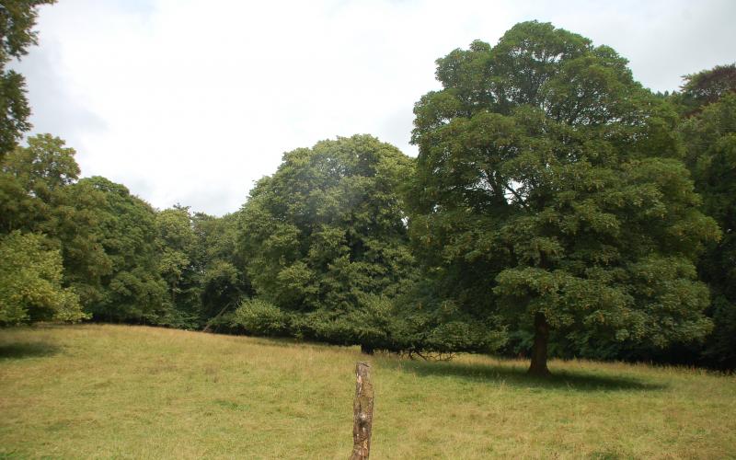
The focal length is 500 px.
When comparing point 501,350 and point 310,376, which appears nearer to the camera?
point 310,376

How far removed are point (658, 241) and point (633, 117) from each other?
4390 millimetres

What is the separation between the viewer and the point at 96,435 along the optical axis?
1070 cm

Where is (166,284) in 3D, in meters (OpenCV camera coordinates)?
(-19.99, 5.42, 49.12)

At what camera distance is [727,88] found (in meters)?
26.3

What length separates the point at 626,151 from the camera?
1731cm

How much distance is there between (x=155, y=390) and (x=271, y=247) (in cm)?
1444

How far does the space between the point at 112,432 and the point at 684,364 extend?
2752 cm

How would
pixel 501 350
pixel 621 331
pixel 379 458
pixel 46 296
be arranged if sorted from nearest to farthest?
pixel 379 458
pixel 621 331
pixel 46 296
pixel 501 350

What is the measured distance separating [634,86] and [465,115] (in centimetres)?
617

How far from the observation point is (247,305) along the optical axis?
101 ft

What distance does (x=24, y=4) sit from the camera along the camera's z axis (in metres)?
11.8

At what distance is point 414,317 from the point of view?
18141 mm

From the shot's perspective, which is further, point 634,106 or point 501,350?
point 501,350

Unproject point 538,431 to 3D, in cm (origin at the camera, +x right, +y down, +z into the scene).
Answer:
(369, 436, 1072)

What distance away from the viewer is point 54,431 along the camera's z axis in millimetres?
10961

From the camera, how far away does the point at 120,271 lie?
41.3 metres

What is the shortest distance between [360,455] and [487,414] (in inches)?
271

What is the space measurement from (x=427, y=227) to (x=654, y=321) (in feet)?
24.7

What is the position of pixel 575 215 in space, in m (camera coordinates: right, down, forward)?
(6.37, -0.44, 15.23)

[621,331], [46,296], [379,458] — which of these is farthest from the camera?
[46,296]

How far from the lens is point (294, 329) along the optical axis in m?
28.4

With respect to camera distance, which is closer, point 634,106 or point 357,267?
point 634,106
